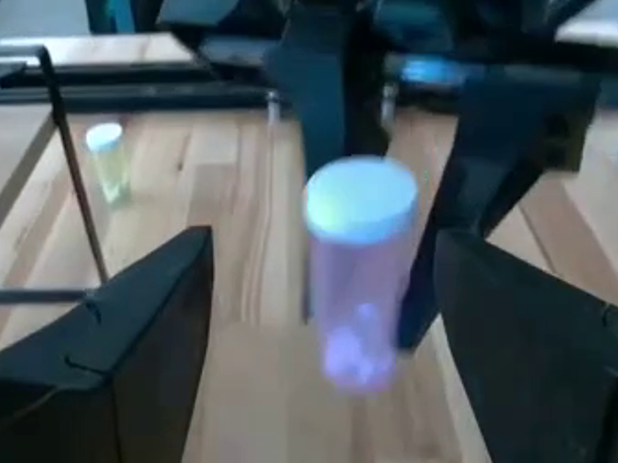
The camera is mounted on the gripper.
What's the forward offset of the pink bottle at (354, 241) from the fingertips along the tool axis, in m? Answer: 0.028
